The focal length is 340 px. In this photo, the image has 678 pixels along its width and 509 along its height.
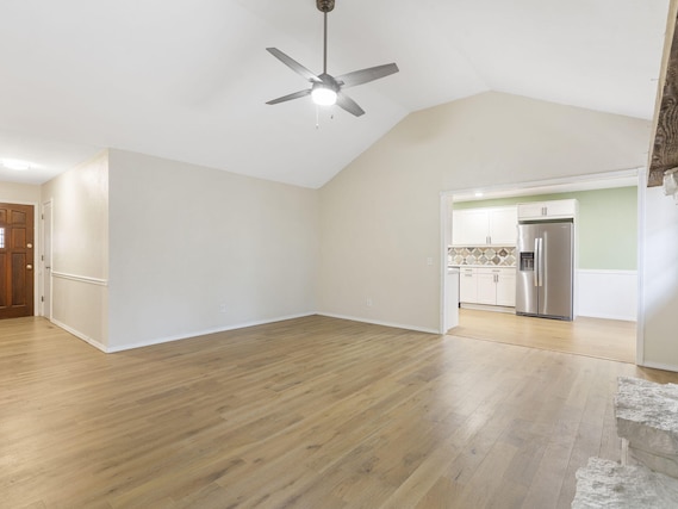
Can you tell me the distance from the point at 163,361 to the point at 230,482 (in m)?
2.48

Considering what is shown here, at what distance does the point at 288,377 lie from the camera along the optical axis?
3.44m

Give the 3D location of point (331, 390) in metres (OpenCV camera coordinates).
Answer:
(-0.06, 1.23, 3.12)

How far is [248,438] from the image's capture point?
2329 mm

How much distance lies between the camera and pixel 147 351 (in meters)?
4.35

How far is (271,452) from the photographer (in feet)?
7.08

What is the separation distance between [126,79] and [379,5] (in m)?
2.52

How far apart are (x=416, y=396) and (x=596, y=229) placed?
580cm

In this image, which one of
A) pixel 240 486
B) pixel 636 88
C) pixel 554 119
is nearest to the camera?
pixel 240 486

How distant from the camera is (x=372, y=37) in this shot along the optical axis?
343cm

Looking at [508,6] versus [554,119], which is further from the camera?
[554,119]

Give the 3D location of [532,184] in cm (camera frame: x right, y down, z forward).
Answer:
(253, -92, 448)

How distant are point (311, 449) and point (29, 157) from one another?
5473 millimetres

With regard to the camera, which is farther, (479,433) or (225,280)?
(225,280)

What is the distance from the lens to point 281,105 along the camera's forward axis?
450 cm

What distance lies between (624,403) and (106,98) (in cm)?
503

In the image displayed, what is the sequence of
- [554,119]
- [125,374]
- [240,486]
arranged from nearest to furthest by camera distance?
1. [240,486]
2. [125,374]
3. [554,119]

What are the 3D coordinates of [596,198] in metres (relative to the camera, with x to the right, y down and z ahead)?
(4.92, -1.07, 6.53)

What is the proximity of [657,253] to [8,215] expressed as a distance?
9972 mm

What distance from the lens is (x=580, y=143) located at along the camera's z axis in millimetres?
4096

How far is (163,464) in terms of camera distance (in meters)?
2.04

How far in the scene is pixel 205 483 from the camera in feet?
6.13
